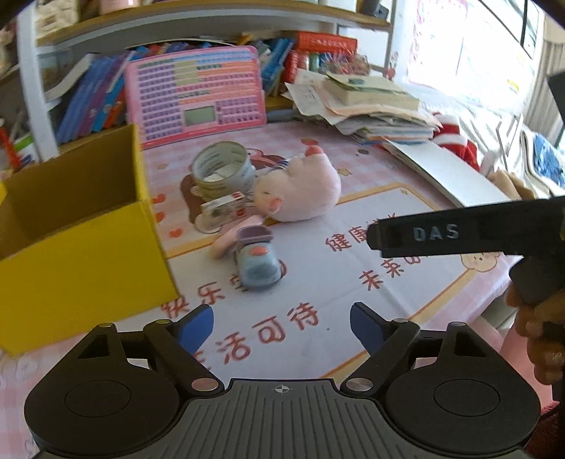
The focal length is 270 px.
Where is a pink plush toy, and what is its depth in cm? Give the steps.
Pixel: (303, 191)
Endpoints: (261, 213), (334, 169)
Apparent size = sqrt((334 - 261)**2 + (213 - 169)**2) = 85 px
Actual size ~ 10.3 cm
Distance from the camera = focal length * actual size / apparent size = 270 * 10.3 / 85 = 32.7 cm
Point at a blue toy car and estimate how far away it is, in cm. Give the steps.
Pixel: (257, 263)
Endpoints: (235, 261), (274, 253)
Apparent size = sqrt((274 - 235)**2 + (261 - 253)**2) = 40 px
Actual size ~ 3.9 cm
Distance from the camera = focal length * actual size / apparent size = 270 * 3.9 / 40 = 26.3 cm
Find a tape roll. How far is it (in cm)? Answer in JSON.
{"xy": [222, 169], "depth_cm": 38.0}
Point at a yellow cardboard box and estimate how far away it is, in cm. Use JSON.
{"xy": [83, 258], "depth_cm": 15.8}
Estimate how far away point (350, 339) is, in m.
0.228
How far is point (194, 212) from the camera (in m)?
0.347
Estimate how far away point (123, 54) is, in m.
0.409
